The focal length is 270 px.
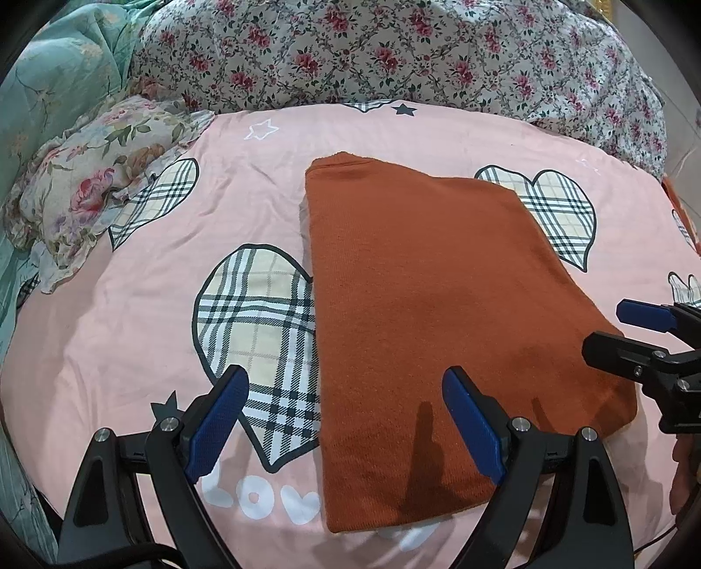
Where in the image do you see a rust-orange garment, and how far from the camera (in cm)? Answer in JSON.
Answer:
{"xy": [429, 307], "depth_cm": 16.7}

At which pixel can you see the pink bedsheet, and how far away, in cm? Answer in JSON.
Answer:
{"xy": [131, 307], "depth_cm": 22.2}

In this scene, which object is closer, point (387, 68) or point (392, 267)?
point (392, 267)

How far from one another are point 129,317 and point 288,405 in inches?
7.78

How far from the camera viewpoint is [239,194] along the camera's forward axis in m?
0.311

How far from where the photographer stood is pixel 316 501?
13.2cm

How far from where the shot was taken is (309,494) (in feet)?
0.443

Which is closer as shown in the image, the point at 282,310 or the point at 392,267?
the point at 392,267

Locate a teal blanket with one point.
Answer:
(44, 100)

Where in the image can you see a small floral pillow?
(91, 179)

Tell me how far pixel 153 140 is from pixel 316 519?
0.586m

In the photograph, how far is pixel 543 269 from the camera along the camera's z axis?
0.190m

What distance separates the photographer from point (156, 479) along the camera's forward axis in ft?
0.135

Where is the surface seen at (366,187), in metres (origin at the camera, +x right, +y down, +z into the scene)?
(0.020, -0.102, 0.243)

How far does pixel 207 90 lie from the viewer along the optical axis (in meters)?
0.387

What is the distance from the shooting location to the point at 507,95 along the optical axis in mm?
353

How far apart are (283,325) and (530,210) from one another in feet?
1.092

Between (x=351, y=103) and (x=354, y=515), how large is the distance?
1.802ft

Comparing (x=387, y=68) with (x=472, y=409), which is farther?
(x=387, y=68)

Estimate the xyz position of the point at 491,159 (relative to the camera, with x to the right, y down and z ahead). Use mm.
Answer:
(220, -203, 328)

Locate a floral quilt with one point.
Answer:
(394, 57)

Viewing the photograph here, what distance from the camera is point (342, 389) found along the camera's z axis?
14.0cm
